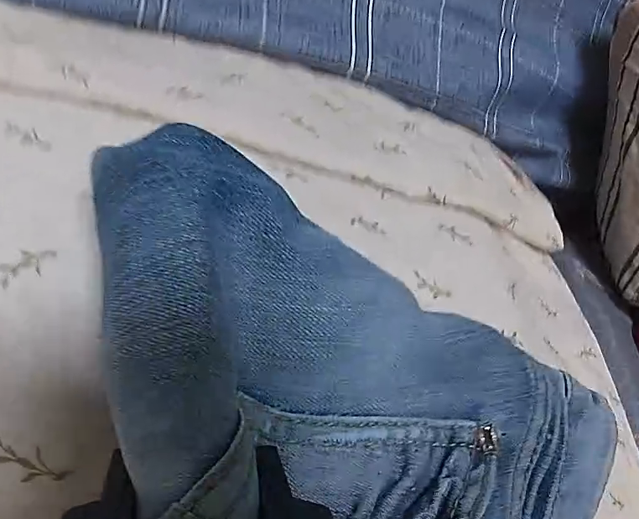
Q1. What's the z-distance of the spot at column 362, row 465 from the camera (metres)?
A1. About 0.129 metres.

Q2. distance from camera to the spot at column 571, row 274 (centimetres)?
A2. About 43.0 centimetres.

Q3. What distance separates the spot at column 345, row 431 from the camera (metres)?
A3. About 0.132 metres.

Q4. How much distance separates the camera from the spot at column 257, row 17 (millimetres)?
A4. About 333 millimetres.

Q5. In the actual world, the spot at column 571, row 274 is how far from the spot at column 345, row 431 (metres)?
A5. About 0.375 metres.

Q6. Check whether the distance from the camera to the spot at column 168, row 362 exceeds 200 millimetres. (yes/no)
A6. No.

